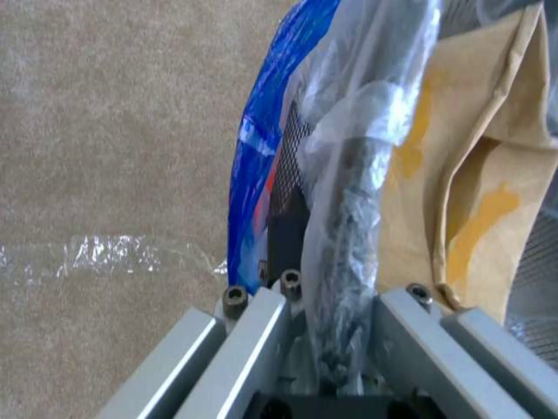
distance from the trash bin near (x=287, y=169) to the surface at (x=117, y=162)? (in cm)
39.1 centimetres or so.
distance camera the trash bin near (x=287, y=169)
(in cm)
It's roughly 14.5 centimetres from the lens.
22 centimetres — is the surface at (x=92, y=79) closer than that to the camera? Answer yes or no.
No.
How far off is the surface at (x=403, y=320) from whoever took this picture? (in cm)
It's roughly 8.1 centimetres from the lens.
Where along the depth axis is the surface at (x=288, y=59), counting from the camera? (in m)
The surface at (x=288, y=59) sits about 0.157 metres away.
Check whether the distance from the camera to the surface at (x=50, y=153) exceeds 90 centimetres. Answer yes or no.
No.
